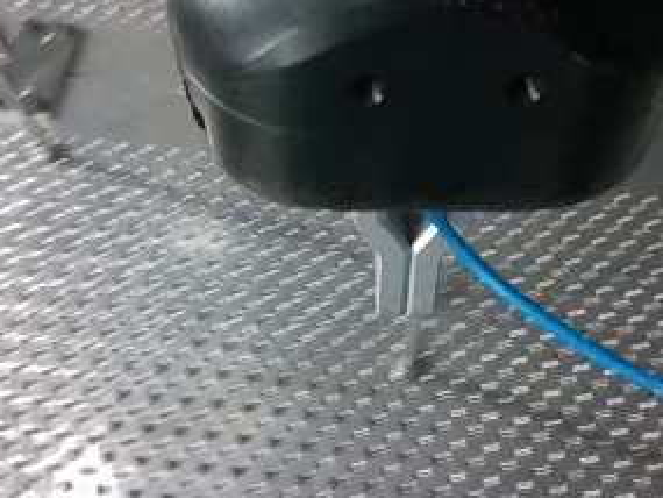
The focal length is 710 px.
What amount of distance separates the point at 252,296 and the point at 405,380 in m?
0.119

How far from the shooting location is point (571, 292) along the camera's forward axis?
19.18 inches

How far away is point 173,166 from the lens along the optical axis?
540mm

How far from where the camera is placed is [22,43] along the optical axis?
0.595 meters

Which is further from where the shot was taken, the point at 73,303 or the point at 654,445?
the point at 73,303

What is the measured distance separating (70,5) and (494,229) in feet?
1.348

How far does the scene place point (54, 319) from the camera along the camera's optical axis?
18.87 inches

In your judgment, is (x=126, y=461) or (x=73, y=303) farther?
(x=73, y=303)

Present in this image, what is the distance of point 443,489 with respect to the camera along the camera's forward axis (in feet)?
1.387

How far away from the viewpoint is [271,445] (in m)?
0.437

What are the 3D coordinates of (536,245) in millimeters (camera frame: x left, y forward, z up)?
(-147, 506, 3)

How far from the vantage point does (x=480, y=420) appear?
44.3 cm

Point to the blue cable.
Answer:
[601, 354]

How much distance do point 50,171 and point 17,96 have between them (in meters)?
0.067

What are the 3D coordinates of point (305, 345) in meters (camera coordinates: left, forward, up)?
(0.017, 0.469, -0.064)

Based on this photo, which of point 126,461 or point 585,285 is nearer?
point 126,461

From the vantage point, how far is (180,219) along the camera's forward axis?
0.517 meters

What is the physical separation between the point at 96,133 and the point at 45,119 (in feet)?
0.141
